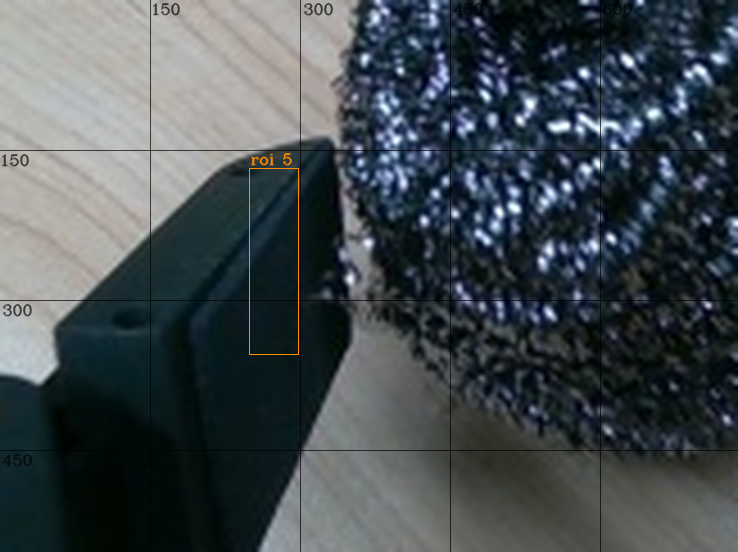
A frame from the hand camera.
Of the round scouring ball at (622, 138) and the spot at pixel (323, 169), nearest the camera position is the round scouring ball at (622, 138).
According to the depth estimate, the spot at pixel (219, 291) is 7.4 centimetres from the camera.
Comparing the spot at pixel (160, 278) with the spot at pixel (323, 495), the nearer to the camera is the spot at pixel (160, 278).
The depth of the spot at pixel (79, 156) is 15.0 centimetres.
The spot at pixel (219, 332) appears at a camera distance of 7.3 centimetres.
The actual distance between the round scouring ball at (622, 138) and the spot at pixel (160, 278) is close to 3.5 centimetres.
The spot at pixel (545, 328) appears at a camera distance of 8.6 centimetres.
